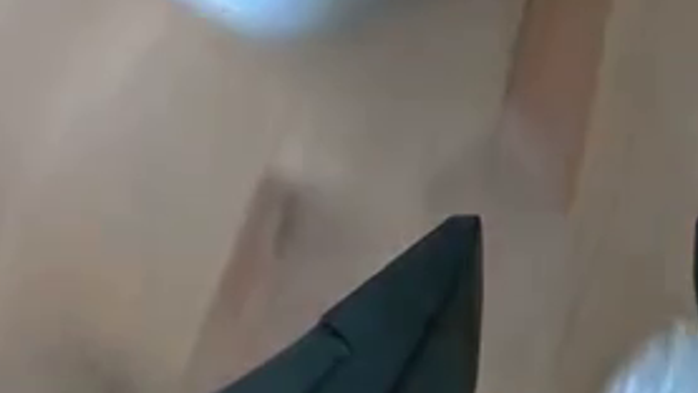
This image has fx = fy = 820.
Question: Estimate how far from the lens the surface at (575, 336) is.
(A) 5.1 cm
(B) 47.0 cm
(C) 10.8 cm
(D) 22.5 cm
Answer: D

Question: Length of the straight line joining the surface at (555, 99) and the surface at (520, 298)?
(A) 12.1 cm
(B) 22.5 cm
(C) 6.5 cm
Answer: C

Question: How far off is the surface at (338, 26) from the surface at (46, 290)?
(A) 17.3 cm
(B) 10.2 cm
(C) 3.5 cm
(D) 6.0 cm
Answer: B

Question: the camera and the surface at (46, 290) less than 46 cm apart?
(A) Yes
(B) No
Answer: A

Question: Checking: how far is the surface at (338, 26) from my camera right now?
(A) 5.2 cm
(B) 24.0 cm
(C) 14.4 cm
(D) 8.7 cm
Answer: B

